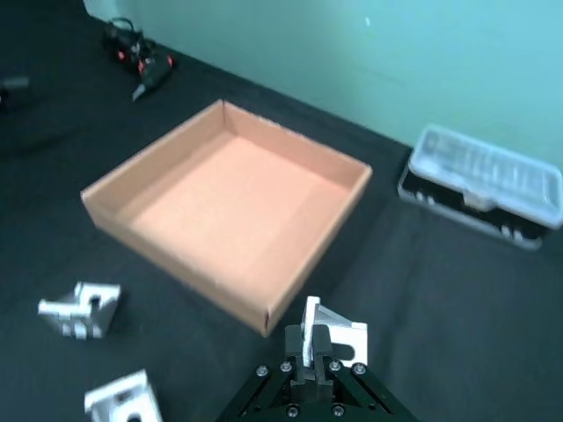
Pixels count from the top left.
Need to know how much deeper the point at x=288, y=28 is than the point at x=41, y=346. Reply in plain English.
Compared with the point at x=41, y=346, the point at x=288, y=28 is farther from the lens by 49.0 cm.
Could you estimate how far the point at x=40, y=345 is from the camera? Reply in plain English.
From the lens, the point at x=40, y=345 is about 25.5 cm away.
Looking at this photo, what's the depth of the point at x=259, y=47? Reply in plain English.
Looking through the camera, the point at x=259, y=47 is about 81.6 cm away.
How far back from the lens is the point at x=318, y=156? Reply in plain English.
The depth of the point at x=318, y=156 is 39.5 cm.
distance camera the point at x=154, y=203
Reply in plain English.
The point at x=154, y=203 sits 35.5 cm from the camera.
